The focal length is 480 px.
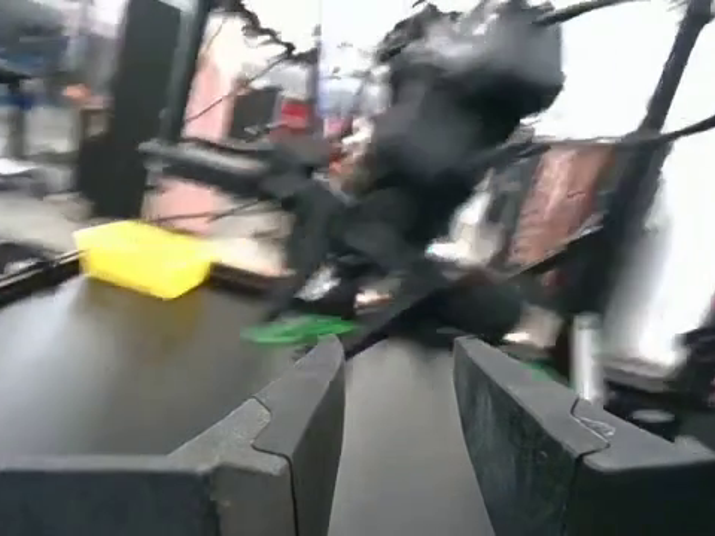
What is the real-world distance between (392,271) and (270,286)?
53.2 cm

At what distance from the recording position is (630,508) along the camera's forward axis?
0.048m

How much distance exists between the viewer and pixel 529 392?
0.249 feet

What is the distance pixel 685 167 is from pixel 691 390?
273.7 cm

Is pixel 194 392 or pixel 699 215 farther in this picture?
pixel 699 215

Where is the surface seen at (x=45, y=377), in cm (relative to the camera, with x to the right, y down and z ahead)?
(-26.9, 9.4, 41.0)

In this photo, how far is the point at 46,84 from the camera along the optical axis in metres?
3.518

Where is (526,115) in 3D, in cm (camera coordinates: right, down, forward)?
(9.8, -8.8, 28.0)

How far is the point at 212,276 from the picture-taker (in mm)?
772

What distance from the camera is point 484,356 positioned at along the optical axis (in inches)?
3.70

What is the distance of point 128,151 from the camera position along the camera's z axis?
113.88 inches

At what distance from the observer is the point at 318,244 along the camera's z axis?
0.971 feet

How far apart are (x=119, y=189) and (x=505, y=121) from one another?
10.285 feet

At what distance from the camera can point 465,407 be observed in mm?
96

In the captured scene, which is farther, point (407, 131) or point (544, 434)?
point (407, 131)

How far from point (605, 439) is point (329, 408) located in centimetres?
4.2

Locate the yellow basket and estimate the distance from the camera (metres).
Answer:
(145, 256), 0.623 metres

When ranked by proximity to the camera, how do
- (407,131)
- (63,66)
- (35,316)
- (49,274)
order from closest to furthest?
(407,131), (35,316), (49,274), (63,66)
